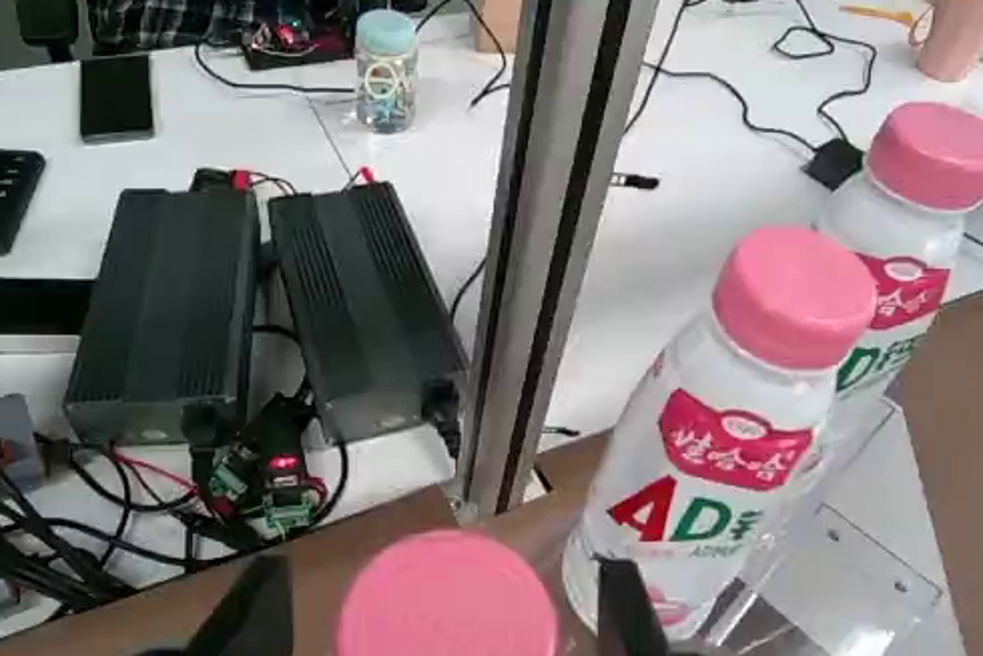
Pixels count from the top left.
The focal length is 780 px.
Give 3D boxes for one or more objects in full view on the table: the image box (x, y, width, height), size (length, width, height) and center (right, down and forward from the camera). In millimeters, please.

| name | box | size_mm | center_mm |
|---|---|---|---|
| black metal power supply | [64, 189, 195, 256] | [243, 125, 56] | [-257, -10, 645] |

